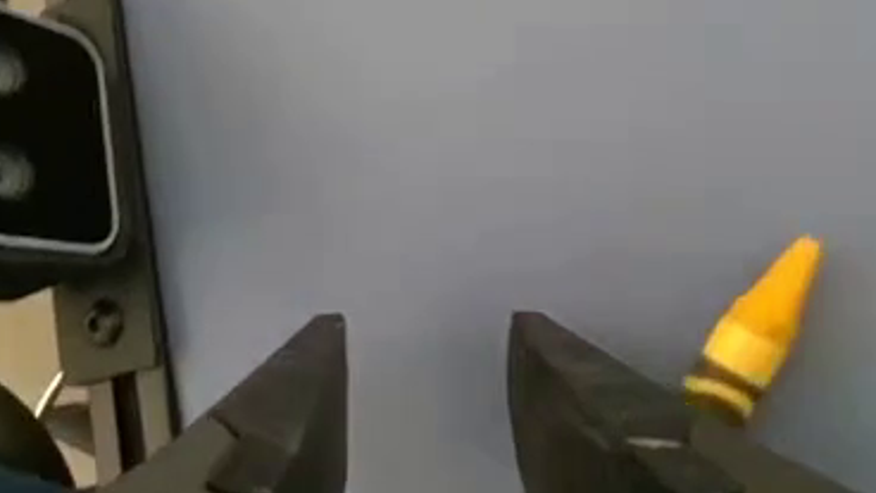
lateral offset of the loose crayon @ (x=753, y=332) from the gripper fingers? Right by 3.7 cm.
